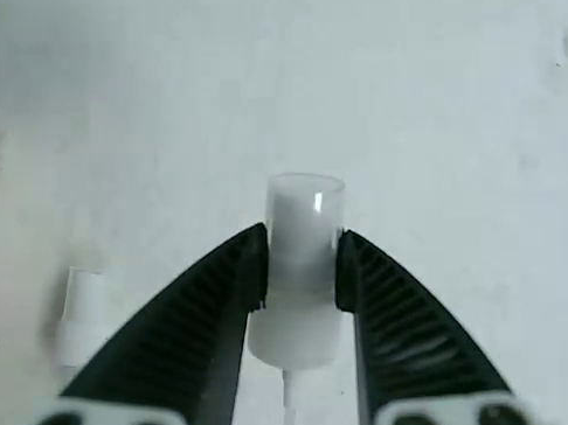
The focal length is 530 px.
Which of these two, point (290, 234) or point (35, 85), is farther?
point (35, 85)

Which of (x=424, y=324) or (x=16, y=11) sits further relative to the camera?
(x=16, y=11)

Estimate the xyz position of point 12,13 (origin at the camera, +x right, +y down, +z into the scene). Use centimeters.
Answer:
(-12.2, -9.0, 24.4)

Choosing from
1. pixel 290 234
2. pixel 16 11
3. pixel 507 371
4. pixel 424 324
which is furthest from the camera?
pixel 507 371

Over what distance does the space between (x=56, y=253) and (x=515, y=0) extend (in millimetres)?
303

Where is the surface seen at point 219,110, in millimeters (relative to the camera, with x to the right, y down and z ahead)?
(-33, -52, 268)

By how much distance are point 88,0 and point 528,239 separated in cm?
27.9

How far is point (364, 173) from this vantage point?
290 mm

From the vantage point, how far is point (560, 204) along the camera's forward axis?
1.079 feet

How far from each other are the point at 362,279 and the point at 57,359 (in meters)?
0.18

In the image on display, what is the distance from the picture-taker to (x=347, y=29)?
289mm

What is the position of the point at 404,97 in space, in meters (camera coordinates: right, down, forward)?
(0.070, -0.067, 0.299)

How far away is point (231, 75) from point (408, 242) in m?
0.13

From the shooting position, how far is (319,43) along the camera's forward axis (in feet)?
0.93

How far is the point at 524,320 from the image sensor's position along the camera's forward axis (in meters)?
0.32

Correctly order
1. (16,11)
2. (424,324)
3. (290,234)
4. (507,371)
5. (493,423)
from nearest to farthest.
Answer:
1. (493,423)
2. (424,324)
3. (290,234)
4. (16,11)
5. (507,371)

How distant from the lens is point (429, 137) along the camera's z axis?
0.993ft

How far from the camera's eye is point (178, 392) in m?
0.09

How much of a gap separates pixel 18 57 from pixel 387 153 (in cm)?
18.8

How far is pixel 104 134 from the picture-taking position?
25.3cm

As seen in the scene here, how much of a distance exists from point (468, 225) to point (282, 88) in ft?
0.45

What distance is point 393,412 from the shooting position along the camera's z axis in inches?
3.19

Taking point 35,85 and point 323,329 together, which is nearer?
point 323,329
